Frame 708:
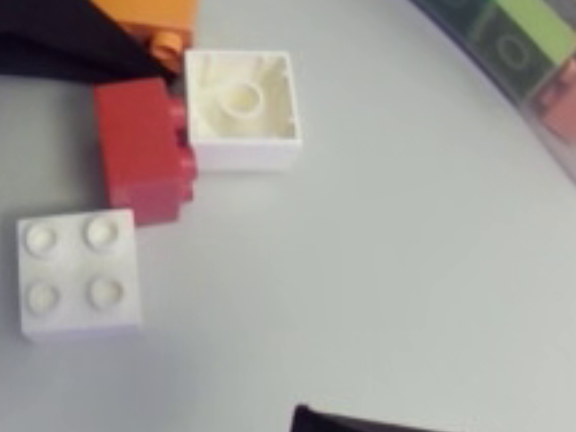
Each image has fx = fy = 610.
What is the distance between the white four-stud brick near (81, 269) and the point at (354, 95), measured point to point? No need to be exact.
0.11 meters
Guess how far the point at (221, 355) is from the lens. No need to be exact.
0.17 meters
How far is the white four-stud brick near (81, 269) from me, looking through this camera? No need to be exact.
0.15 meters
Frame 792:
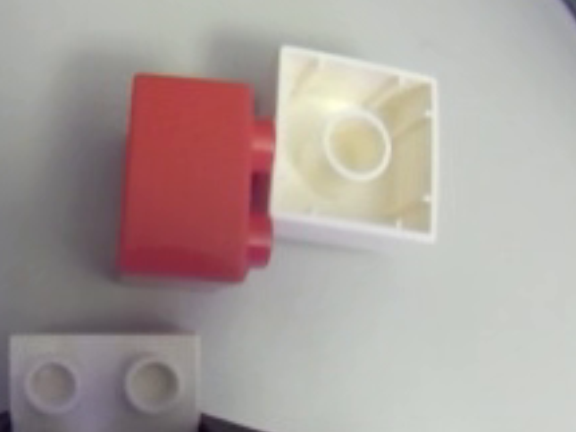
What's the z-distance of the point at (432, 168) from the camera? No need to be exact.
0.11 meters
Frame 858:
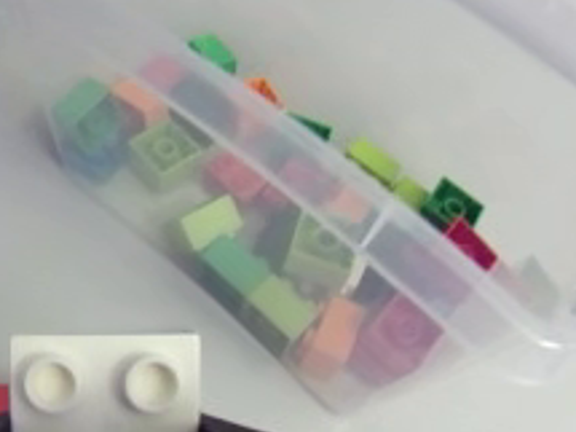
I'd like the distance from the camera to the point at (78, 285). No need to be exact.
0.32 meters
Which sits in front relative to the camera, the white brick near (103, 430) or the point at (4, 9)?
The white brick near (103, 430)
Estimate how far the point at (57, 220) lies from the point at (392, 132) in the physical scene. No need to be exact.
0.21 meters
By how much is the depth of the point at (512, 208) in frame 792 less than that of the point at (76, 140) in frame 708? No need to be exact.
0.04 meters
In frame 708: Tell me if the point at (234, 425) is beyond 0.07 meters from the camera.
Yes
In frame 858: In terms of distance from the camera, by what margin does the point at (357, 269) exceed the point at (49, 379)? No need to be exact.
0.12 meters
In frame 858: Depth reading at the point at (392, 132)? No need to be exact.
0.37 meters
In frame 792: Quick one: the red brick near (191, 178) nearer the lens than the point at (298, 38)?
Yes
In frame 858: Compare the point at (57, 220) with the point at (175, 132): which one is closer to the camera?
The point at (175, 132)
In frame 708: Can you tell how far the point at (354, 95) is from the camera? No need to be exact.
0.21 meters
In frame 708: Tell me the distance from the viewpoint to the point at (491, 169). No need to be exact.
0.21 meters
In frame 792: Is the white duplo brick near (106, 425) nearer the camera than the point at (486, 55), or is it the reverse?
The white duplo brick near (106, 425)
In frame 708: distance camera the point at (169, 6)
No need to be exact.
0.17 meters
